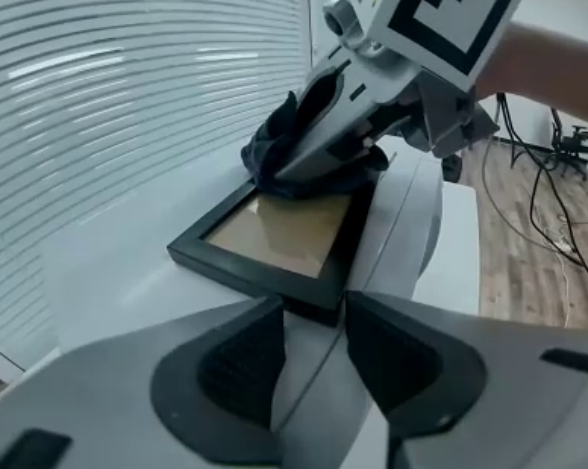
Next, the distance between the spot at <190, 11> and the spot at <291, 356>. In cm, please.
54.2 centimetres.
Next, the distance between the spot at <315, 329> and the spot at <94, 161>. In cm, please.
42.0 centimetres.
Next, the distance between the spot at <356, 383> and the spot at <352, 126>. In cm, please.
13.0 centimetres.
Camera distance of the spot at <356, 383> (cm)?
9.9 centimetres.
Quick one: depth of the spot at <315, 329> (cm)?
11.7 centimetres.
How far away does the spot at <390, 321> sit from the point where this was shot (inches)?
3.2 inches.
